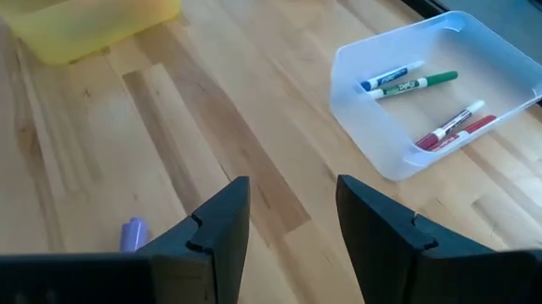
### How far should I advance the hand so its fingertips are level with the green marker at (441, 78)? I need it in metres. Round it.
0.25 metres.

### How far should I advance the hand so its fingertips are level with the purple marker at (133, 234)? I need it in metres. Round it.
0.08 metres.

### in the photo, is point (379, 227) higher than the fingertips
No.

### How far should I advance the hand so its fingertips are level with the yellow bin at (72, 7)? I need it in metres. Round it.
0.22 metres.

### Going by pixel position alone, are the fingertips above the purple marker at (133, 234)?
Yes.

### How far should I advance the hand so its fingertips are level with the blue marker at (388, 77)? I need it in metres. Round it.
0.25 metres.

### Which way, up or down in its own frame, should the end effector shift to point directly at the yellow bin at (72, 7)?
Up.

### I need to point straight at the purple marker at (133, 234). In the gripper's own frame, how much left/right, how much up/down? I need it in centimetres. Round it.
Left by 11 centimetres and down by 9 centimetres.

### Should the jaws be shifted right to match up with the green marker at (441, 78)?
Yes.

